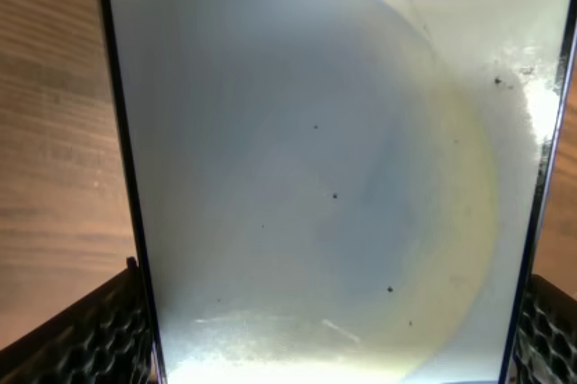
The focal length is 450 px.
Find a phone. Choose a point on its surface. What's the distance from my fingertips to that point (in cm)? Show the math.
Where the fingertips would meet: pixel (335, 294), depth ≈ 9.5 cm
Phone: pixel (340, 18), depth ≈ 6.9 cm
Ahead = object depth − fingertip depth = 6.9 − 9.5 = -2.6 cm
Right of the fingertips ≈ 0.1 cm
Down from the fingertips ≈ -5.1 cm
Straight-line distance = √(ahead² + right² + down²) = √((-2.6)² + 0.1² + (-5.1)²) = 5.7 cm
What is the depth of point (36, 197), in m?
0.222
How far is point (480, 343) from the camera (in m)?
0.093
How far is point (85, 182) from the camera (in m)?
0.217
